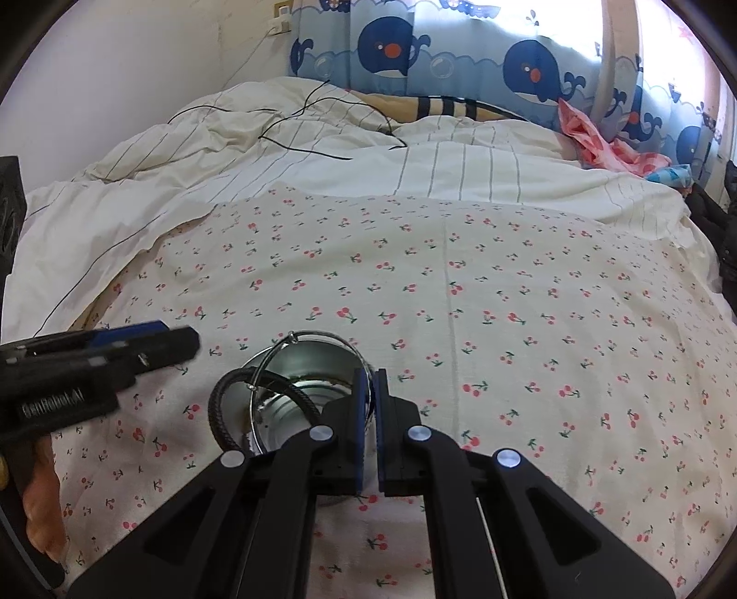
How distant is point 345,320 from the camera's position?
245mm

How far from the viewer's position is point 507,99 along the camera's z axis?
2.102 feet

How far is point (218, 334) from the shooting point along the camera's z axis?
8.71 inches

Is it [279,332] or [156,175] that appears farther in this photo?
[156,175]

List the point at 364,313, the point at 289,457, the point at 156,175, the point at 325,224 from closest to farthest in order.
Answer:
1. the point at 289,457
2. the point at 364,313
3. the point at 325,224
4. the point at 156,175

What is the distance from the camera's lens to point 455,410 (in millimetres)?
180

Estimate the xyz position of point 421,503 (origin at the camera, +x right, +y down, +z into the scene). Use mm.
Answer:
(31, 114, 138)

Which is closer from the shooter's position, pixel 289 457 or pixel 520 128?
pixel 289 457

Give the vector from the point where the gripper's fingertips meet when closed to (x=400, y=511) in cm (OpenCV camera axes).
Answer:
(1.7, 8.2, 0.6)

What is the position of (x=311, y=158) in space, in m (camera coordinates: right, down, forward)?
(-0.121, -0.313, 0.520)

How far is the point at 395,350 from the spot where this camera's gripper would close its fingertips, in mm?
95

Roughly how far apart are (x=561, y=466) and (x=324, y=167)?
0.543m

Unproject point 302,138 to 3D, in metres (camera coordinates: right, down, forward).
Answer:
(-0.164, -0.416, 0.590)

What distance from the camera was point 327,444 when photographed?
0.241 feet

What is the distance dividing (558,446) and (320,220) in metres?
0.345

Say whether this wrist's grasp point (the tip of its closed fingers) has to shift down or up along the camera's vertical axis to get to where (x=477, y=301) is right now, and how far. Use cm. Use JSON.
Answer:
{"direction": "up", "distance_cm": 4.4}

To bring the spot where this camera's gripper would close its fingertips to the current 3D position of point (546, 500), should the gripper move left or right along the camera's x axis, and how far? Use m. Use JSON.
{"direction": "right", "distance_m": 0.042}

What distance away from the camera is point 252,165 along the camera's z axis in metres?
0.543

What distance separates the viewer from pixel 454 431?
6.64 inches

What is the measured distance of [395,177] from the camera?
45.7 cm

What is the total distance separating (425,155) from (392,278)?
12.94 inches

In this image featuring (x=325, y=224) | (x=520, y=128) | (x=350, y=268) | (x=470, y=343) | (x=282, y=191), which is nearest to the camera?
(x=470, y=343)

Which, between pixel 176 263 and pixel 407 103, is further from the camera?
pixel 407 103

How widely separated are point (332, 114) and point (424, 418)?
2.677 ft

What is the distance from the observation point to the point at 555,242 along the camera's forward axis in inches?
11.91

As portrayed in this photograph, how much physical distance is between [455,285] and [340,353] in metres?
0.151

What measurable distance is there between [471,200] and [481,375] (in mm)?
327
